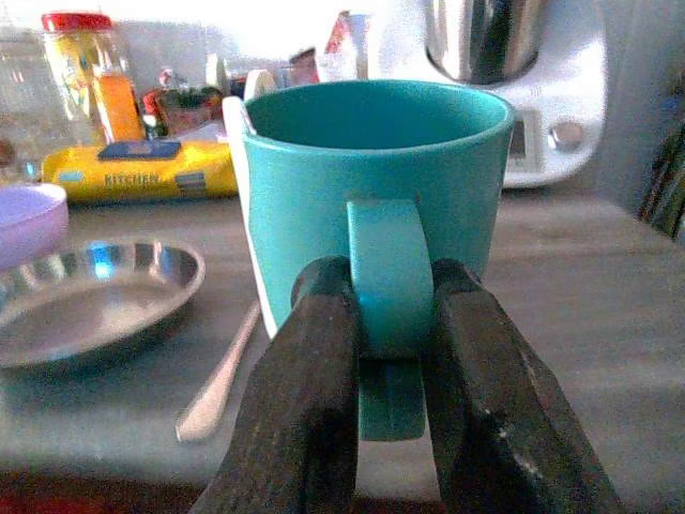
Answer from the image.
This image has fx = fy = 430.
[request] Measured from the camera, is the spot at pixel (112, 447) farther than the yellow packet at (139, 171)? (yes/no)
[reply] No.
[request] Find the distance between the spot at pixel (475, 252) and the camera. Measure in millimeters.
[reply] 125 millimeters.
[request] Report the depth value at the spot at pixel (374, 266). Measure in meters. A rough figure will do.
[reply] 0.08 meters.
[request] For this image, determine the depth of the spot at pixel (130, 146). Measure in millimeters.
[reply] 545 millimeters.
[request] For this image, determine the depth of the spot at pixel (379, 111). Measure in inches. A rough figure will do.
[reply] 7 inches.
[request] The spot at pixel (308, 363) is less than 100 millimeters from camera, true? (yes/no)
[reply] Yes.
